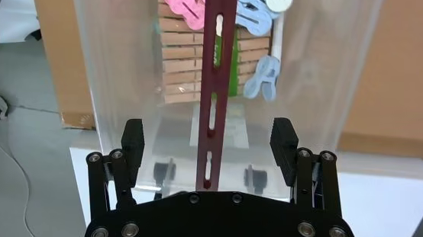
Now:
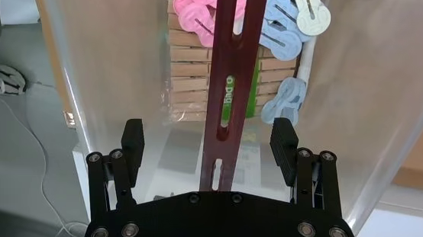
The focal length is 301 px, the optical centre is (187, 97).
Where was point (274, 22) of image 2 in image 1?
[248, 5]
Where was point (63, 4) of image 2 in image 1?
out of view
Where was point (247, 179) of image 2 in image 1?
[236, 144]
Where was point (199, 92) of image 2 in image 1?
[188, 73]
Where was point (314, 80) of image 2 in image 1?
[286, 58]
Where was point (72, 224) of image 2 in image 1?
out of view
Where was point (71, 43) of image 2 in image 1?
[87, 10]
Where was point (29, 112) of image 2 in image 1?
[11, 137]
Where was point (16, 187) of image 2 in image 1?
out of view
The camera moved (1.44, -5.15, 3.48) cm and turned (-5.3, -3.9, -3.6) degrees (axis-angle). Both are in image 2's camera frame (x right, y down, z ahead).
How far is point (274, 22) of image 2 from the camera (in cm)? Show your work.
In image 1: (248, 5)
Lens distortion: small
Corrected for the turn = (248, 5) rotated by (5.3, 3.9, 3.6) degrees = (279, -23)
Parallax in y = -23 − 22 = -45 px
Pixels from centre = -23 − 97 = -120 px
Depth = (focal length × move down − pixels from centre × move ahead) / parallax = (301 × (-5.15) − (-120) × 3.48) / (-45) = (-1550.15 − (-417.6)) / (-45) = -1132.55 / (-45) = 25.2 cm
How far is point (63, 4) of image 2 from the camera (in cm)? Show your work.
In image 1: out of view, so can't triangulate
Depth ≈ 15.2 cm
